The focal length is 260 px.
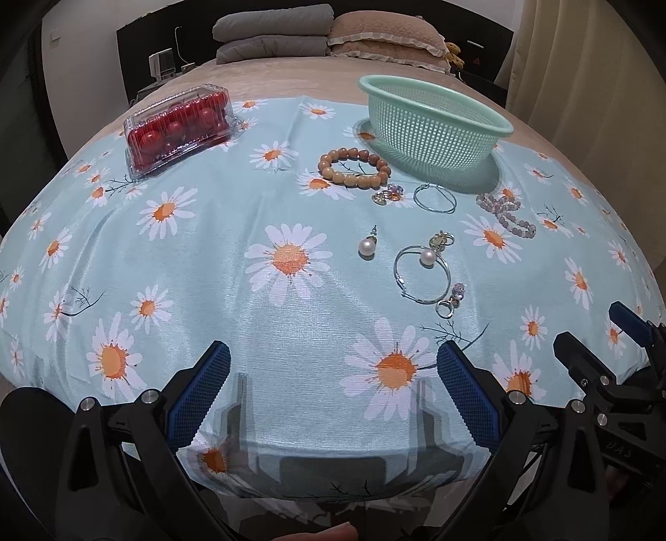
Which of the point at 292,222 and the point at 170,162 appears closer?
the point at 292,222

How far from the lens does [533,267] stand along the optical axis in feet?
0.616

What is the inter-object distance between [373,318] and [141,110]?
0.405 meters

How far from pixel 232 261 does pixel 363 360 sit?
10.8cm

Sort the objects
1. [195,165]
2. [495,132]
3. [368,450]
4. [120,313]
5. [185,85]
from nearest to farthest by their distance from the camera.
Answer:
[368,450]
[120,313]
[495,132]
[195,165]
[185,85]

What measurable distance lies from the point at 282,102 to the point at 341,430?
443 millimetres

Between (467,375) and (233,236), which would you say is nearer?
(467,375)

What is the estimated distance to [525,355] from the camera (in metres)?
0.147

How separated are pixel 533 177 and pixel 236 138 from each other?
17.75 inches

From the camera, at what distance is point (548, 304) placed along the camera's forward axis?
16.9 cm

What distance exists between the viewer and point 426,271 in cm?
17.8

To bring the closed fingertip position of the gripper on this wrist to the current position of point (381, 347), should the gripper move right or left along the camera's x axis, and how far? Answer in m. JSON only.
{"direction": "right", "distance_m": 0.029}

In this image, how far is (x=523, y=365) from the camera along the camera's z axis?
0.471ft

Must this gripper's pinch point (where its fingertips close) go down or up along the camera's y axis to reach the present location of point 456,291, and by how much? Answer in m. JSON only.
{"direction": "up", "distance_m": 0.020}

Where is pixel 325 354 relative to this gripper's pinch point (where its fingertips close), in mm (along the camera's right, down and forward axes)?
(-4, 14, 14)

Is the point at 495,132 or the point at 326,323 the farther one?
the point at 495,132

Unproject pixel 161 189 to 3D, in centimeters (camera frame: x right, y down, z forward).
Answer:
(-17.6, -8.4, 21.2)

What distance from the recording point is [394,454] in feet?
0.390

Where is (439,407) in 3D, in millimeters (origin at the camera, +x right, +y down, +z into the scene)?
(65, 83, 131)

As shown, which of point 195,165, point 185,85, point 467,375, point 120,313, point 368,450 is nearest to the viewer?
point 467,375

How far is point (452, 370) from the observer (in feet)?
0.305

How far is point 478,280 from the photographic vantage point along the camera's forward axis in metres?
0.176

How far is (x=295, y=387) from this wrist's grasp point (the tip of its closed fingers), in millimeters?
38

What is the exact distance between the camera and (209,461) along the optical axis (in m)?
0.110

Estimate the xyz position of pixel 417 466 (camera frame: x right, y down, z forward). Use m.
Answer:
(0.051, 0.117, 0.114)

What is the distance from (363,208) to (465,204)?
0.381 ft

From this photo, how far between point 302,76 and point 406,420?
741 mm
